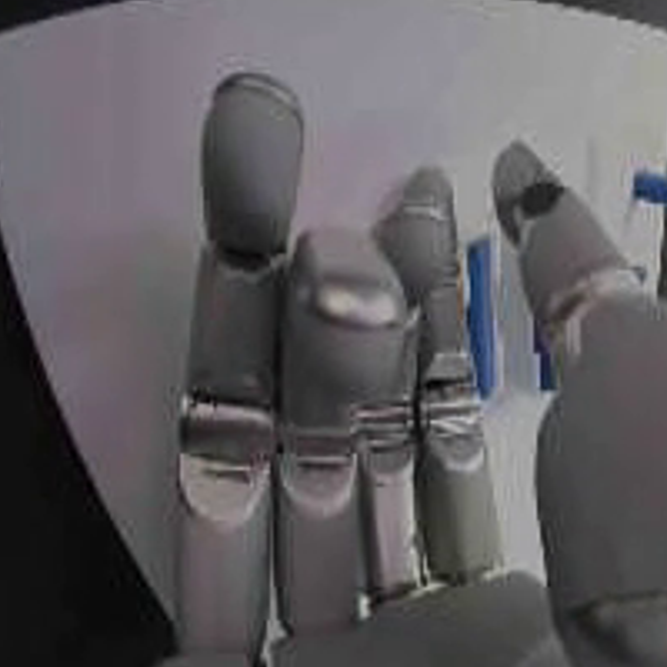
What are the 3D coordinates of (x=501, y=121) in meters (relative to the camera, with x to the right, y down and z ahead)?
(0.059, -0.064, 0.149)

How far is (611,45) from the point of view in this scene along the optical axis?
182 millimetres

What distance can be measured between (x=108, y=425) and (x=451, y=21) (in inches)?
5.24

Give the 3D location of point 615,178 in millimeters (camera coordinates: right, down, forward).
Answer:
(153, -72, 206)

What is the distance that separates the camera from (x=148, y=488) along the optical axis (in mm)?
109

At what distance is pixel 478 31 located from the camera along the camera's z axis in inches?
5.25

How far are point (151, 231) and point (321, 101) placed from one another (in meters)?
0.049

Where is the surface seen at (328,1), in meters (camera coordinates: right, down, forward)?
(-0.005, -0.068, 0.106)

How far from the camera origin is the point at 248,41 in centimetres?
9.9

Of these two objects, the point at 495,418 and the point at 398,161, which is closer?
the point at 398,161

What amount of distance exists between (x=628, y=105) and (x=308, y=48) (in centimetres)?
20.5

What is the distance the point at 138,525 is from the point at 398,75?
12.0 cm

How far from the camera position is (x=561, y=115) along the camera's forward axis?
168 mm

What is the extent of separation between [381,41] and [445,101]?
29 millimetres

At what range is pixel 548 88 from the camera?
159mm

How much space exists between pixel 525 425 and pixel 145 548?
0.176 m

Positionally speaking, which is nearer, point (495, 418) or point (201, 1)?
point (201, 1)

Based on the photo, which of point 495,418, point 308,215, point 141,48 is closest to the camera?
point 141,48

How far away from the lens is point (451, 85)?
13.3 cm

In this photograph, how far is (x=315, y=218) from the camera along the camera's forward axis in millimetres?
121

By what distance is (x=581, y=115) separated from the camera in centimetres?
17.7

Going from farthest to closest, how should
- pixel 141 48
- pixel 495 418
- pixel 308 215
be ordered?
pixel 495 418 > pixel 308 215 > pixel 141 48

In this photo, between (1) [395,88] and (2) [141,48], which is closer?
(2) [141,48]
